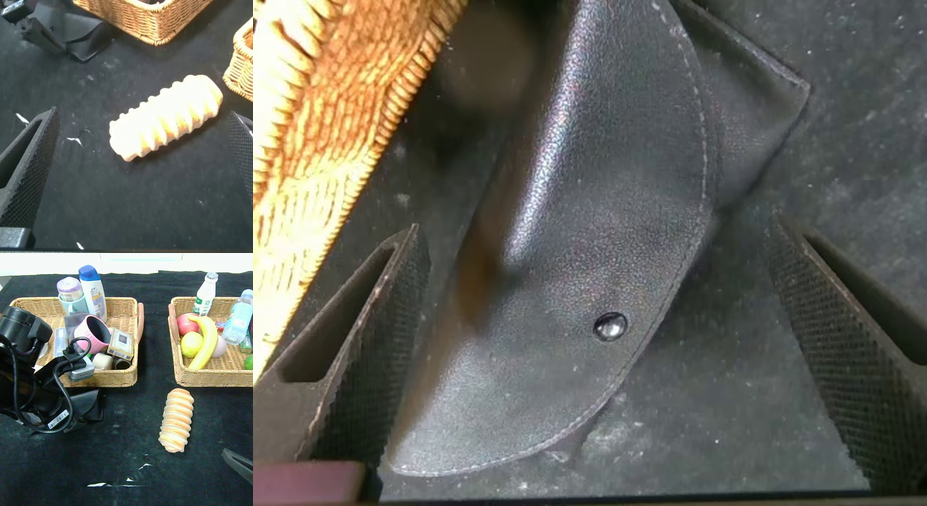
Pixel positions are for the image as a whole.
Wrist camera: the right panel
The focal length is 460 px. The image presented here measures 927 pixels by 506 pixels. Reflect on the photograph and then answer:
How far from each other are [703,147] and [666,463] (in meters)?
0.140

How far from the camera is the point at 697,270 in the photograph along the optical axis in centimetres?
15.1

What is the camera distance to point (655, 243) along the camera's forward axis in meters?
0.114

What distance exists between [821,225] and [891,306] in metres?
0.058

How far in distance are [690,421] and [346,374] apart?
0.464 feet

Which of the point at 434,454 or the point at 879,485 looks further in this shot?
the point at 434,454

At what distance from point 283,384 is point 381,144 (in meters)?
0.092

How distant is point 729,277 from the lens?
151 mm

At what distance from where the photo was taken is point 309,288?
0.171m

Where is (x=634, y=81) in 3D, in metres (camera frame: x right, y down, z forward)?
(0.009, -0.036, 0.095)

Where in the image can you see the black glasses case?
(581, 282)

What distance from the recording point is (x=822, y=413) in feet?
0.560

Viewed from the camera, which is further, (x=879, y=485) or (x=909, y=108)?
(x=909, y=108)

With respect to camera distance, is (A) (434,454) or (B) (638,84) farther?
(A) (434,454)

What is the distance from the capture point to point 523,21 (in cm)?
12.7

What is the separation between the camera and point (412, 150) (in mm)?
146

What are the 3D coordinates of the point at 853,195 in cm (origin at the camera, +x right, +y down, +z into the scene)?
(7.7, -1.7, 13.8)

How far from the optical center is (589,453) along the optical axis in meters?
0.189
